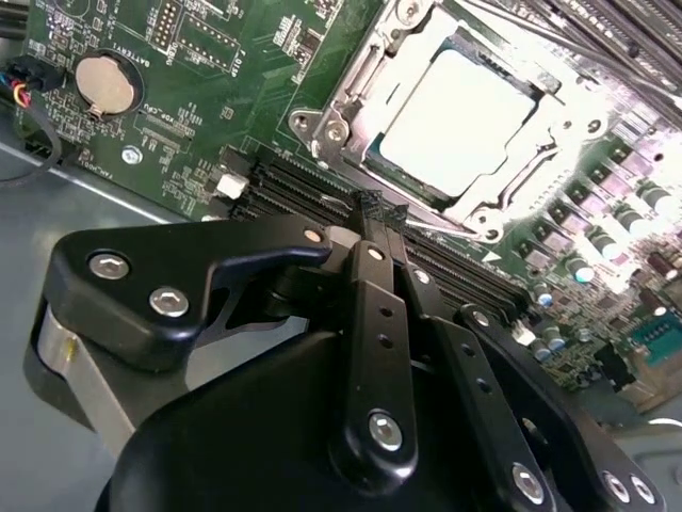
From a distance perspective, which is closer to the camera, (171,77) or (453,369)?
(453,369)

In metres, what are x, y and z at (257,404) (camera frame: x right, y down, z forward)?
(-0.013, 0.023, 0.066)

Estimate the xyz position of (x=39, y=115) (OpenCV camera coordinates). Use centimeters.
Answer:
(-10.5, -4.8, 14.7)

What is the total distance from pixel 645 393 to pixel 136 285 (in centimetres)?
23.3

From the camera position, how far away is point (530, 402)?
0.315ft

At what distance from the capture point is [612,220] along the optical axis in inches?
7.04

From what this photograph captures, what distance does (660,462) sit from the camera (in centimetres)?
17.5

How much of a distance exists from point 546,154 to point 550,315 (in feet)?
0.29

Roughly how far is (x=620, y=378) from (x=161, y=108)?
0.24 m

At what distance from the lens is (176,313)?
0.07 metres

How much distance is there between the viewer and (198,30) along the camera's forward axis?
142 mm

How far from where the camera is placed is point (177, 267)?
80 mm

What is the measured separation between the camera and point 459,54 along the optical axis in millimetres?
137

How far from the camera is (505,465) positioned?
0.214 feet

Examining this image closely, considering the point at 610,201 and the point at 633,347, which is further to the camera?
the point at 633,347

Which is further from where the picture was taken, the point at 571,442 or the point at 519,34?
the point at 519,34

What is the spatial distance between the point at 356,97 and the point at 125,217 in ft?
0.34

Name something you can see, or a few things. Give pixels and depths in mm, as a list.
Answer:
- green board (213, 64): 148 mm
- cpu cover (345, 108): 150 mm
